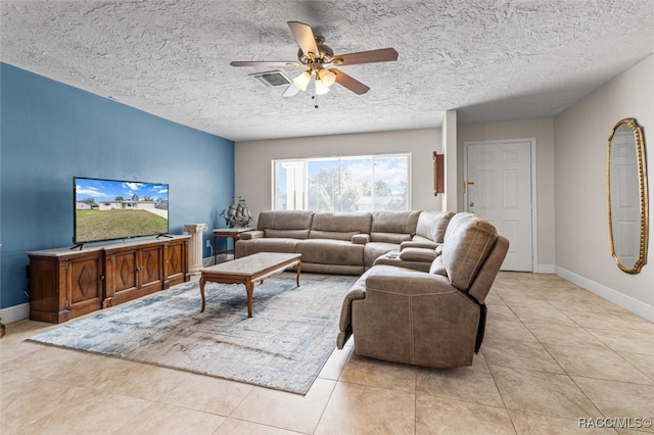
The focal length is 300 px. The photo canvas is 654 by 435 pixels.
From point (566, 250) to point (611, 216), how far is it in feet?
3.96

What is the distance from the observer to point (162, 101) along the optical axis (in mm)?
3785

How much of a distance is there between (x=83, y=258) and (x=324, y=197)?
3914 millimetres

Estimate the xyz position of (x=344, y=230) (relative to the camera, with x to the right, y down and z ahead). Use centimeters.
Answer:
(32, 23, 529)

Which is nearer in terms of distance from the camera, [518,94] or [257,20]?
[257,20]

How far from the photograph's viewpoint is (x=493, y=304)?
10.6ft

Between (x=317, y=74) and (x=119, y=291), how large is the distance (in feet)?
10.1

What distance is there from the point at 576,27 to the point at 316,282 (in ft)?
11.9

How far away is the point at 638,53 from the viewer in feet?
8.79

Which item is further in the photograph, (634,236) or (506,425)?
(634,236)

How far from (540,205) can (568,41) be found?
3.02 metres

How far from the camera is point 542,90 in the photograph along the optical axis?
3.52 m

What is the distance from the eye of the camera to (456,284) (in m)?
1.79

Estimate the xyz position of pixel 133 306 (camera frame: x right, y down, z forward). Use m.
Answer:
(-2.04, 0.94, 3.13)

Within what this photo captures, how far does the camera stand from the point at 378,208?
5613 millimetres

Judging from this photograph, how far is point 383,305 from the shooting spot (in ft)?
6.27

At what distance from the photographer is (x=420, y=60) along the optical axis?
2.78 meters

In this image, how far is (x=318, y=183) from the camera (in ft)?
19.6

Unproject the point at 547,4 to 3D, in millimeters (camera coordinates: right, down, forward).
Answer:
(1465, -1417, 1976)

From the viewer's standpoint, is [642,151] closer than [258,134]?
Yes

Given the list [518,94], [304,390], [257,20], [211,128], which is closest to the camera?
[304,390]

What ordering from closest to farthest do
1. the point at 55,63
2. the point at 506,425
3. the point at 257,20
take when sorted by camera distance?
1. the point at 506,425
2. the point at 257,20
3. the point at 55,63

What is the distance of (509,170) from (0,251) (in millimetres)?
6410
